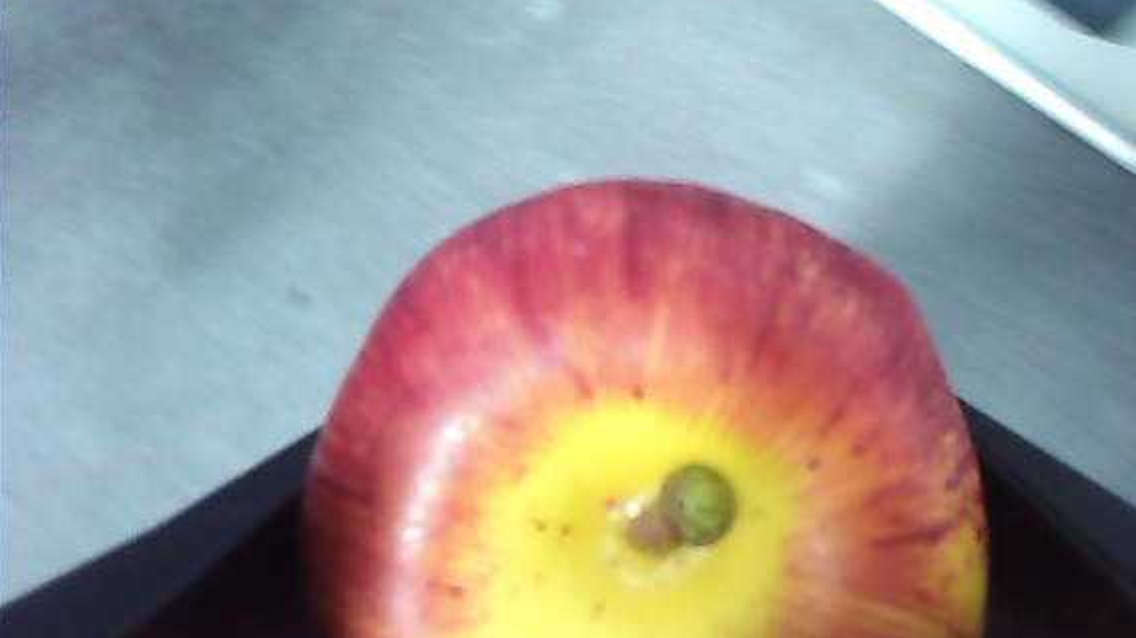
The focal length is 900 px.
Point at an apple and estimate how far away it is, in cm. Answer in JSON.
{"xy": [649, 480], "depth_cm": 7.7}
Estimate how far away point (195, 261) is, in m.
0.321
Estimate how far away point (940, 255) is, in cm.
30.8
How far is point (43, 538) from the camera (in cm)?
30.3
